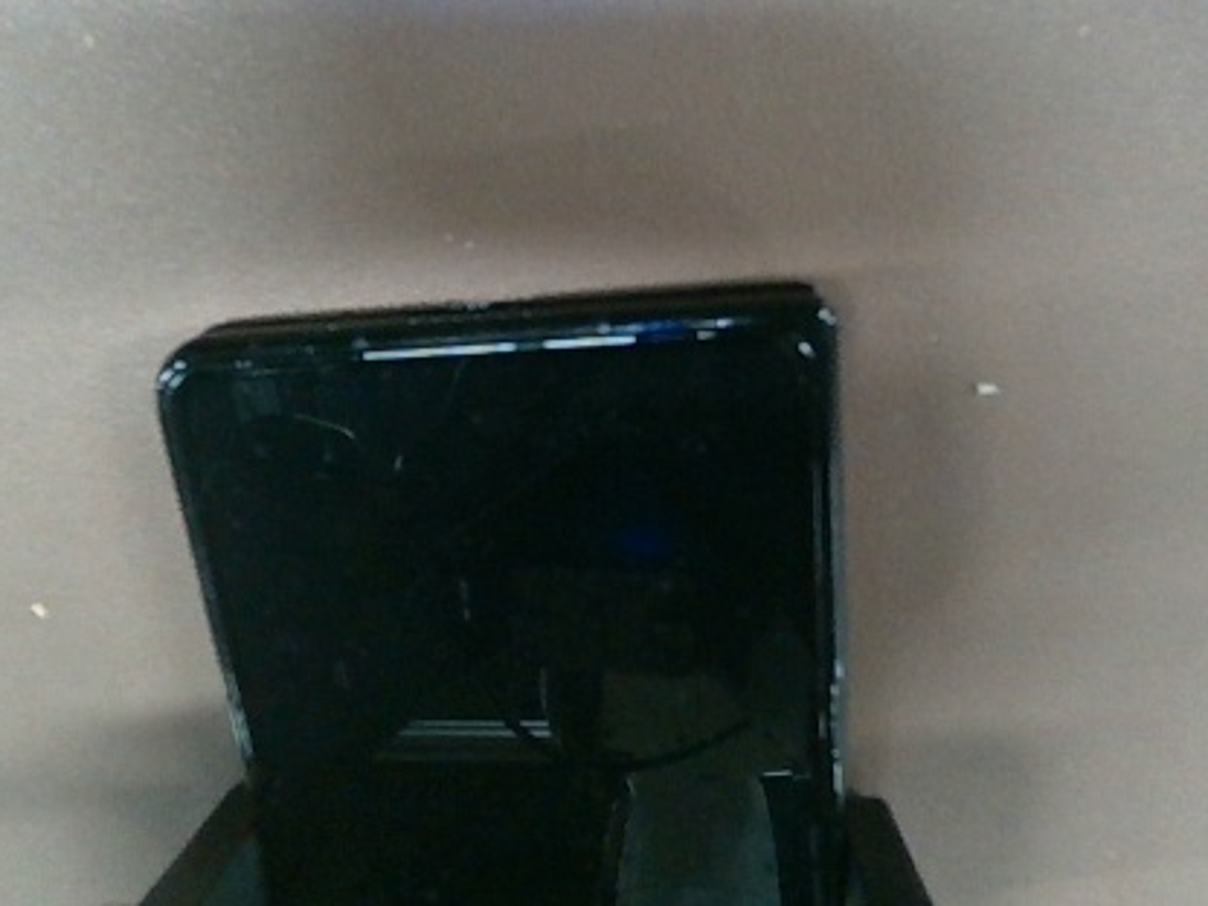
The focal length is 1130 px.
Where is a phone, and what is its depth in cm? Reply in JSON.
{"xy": [515, 541], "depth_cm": 12.2}
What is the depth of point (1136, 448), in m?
0.131
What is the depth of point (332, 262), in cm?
12.2
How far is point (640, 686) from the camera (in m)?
0.127
